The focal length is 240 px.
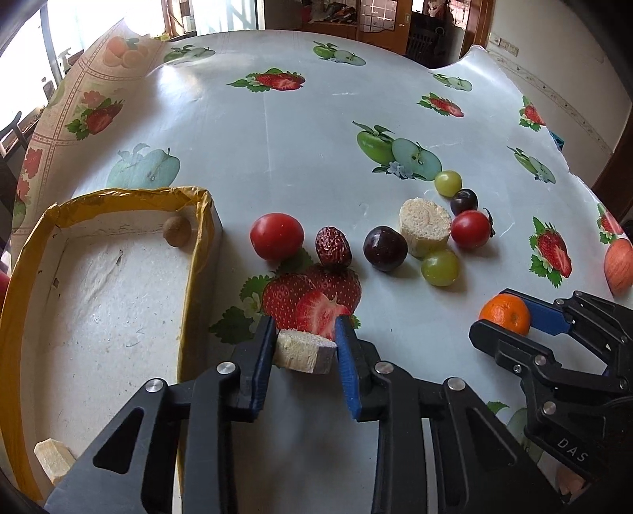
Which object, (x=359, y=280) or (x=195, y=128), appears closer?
(x=359, y=280)

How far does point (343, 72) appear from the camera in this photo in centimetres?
27.6

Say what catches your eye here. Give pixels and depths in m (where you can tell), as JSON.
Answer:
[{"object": "yellow-rimmed tray", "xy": [189, 253]}, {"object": "pale chunk", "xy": [303, 352], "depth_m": 0.097}]

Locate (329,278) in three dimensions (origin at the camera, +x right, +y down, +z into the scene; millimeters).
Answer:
(16, 12, 151)

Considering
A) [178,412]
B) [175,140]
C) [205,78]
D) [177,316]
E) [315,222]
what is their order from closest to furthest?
[178,412] < [177,316] < [315,222] < [175,140] < [205,78]

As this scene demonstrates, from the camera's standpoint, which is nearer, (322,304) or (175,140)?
(322,304)

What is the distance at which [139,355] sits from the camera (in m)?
0.117

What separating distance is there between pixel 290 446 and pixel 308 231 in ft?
0.441

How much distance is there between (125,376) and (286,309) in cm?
11.5

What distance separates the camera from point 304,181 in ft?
0.601

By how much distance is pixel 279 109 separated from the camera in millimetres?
216

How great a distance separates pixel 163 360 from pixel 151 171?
0.166 meters

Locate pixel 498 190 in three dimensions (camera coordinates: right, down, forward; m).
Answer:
(0.206, -0.073, 0.190)

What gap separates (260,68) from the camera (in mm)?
252

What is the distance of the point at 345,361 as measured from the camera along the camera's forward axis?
0.286 ft

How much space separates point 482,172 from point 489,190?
2.9cm

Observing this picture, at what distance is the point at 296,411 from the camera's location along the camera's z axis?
0.109 metres

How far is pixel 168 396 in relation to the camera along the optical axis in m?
0.063
